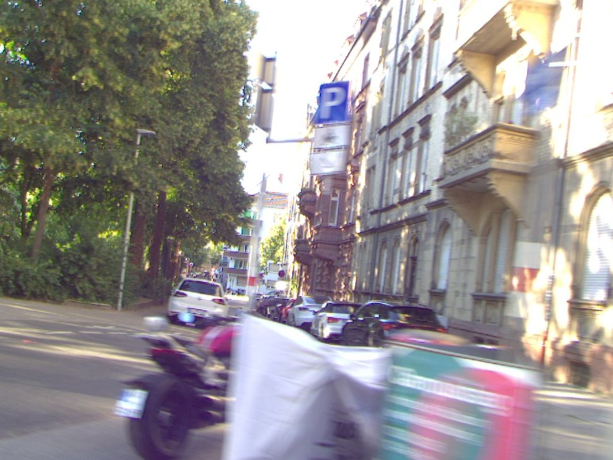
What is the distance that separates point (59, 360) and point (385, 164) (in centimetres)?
2355

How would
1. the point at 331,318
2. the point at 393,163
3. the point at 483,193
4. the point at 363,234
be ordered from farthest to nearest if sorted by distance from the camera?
1. the point at 363,234
2. the point at 393,163
3. the point at 331,318
4. the point at 483,193

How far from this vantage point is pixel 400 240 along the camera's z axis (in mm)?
26560

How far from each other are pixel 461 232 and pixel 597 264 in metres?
6.85

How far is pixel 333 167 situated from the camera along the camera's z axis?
6.58 meters

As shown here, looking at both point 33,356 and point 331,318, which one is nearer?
point 33,356

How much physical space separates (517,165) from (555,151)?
13.2 m

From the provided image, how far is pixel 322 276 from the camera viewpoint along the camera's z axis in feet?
148

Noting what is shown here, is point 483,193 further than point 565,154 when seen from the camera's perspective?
Yes

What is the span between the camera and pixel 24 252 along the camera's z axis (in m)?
19.0

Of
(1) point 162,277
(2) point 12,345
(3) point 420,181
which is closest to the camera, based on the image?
(2) point 12,345

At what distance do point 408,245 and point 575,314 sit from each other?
476 inches

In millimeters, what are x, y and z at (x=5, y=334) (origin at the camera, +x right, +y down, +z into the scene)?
(-4746, 1575, 9967)

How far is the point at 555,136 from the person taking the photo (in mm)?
2726

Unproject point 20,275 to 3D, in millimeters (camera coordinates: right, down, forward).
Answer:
(-7377, 1114, 16473)

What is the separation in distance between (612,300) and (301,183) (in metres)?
50.0

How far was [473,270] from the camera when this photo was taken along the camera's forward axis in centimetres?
1844

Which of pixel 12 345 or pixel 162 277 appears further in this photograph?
pixel 162 277

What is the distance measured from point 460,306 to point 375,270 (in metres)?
11.0

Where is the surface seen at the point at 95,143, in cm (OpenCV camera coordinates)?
(-648, -255, 2006)

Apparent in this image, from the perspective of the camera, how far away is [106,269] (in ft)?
61.4

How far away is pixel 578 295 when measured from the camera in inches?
530

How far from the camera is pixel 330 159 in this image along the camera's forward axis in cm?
662
